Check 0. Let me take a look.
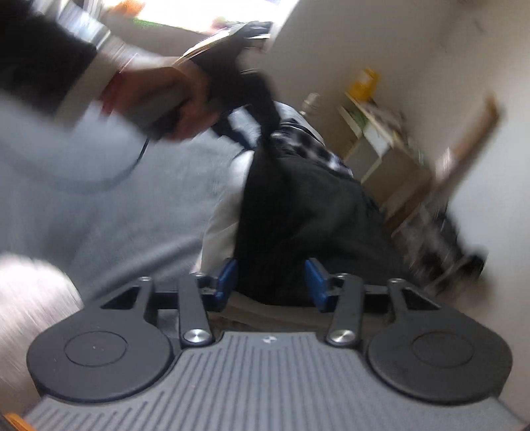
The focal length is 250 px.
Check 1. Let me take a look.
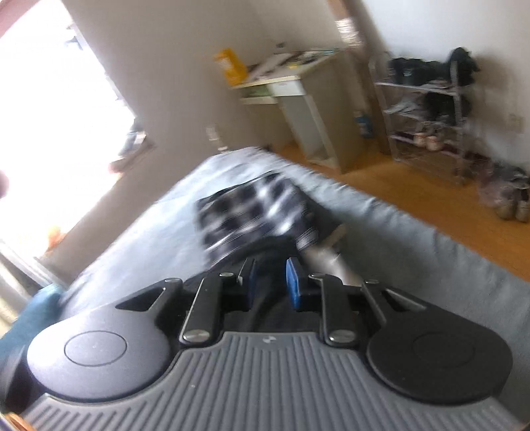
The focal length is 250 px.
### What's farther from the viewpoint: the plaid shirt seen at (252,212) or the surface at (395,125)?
the surface at (395,125)

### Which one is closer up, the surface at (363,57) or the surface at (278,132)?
the surface at (363,57)

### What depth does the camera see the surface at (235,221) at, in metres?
0.45 metres

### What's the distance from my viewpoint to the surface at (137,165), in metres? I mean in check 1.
1.57 metres

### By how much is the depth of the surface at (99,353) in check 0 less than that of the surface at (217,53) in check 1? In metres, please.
1.42 metres

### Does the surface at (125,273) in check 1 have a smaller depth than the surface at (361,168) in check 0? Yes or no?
yes

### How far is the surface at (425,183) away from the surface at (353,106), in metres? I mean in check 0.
0.83 metres

